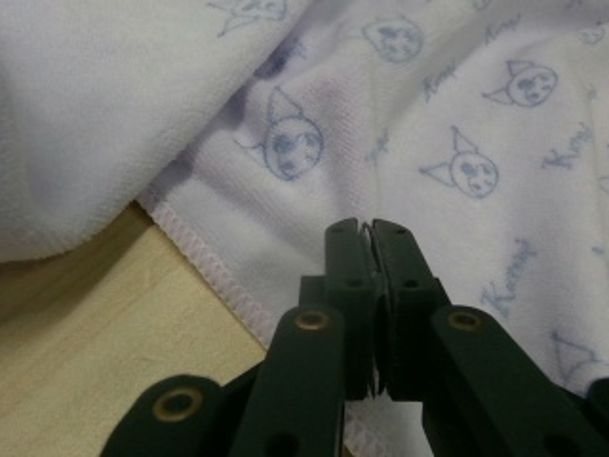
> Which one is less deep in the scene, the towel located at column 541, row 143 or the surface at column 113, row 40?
surface at column 113, row 40
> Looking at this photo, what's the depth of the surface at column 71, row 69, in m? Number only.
0.129
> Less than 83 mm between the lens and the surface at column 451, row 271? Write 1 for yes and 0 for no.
0
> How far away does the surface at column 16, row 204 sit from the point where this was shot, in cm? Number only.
9.3
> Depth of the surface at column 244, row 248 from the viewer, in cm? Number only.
11.8
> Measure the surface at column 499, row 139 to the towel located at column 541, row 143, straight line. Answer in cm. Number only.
1.8
